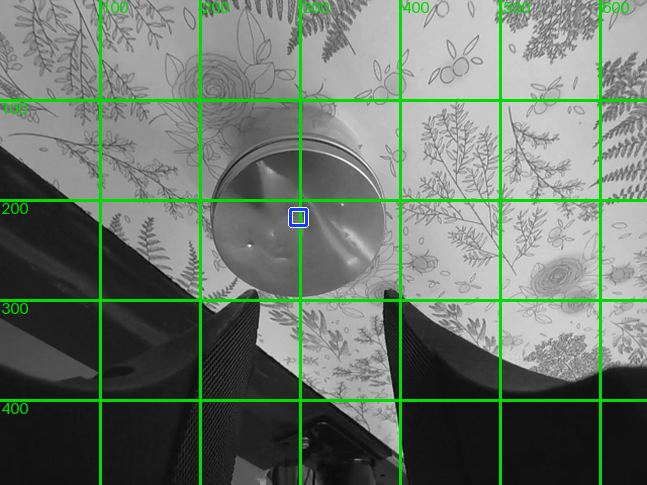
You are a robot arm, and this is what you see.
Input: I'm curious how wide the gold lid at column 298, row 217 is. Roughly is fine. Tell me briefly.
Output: Just about 0.08 meters.
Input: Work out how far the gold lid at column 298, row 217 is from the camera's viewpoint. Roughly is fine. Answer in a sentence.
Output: The camera is 0.18 meters from the gold lid at column 298, row 217.
